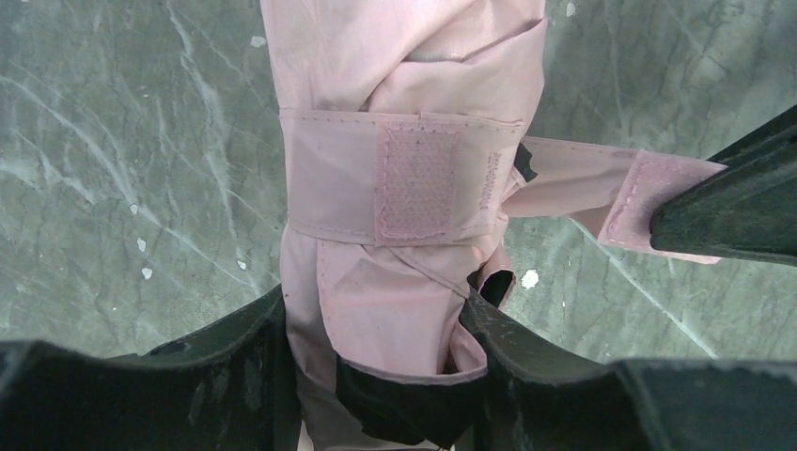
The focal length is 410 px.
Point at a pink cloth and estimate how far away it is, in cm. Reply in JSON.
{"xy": [408, 75], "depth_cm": 8.2}
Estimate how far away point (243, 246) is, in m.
0.150
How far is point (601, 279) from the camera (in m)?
0.160
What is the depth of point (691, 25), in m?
0.143
